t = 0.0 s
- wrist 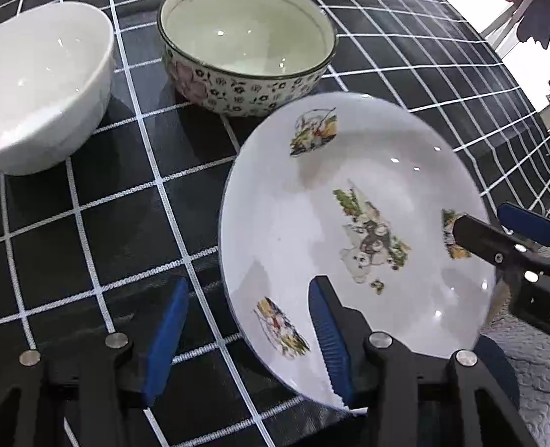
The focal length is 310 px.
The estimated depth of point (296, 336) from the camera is 13.7 cm.
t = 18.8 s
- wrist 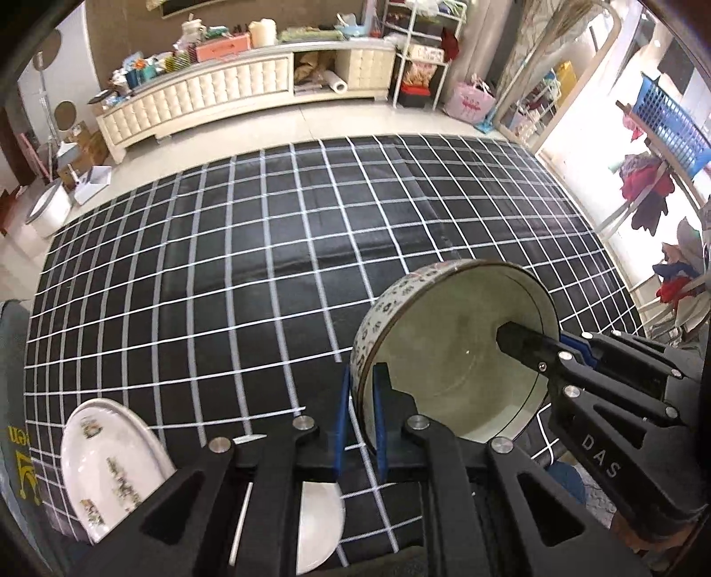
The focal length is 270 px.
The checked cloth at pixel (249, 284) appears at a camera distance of 27.7 cm.
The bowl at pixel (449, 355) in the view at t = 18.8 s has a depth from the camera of 13.9 cm.
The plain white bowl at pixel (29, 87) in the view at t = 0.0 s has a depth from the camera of 12.7 cm.
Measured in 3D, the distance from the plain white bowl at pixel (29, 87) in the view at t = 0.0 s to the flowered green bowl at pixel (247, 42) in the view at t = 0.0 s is 14.9 cm.
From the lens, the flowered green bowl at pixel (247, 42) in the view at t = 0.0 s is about 18.0 cm away.
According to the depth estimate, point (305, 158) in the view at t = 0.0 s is 16.7 cm from the camera.
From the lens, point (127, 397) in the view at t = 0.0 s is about 6.1 cm away.
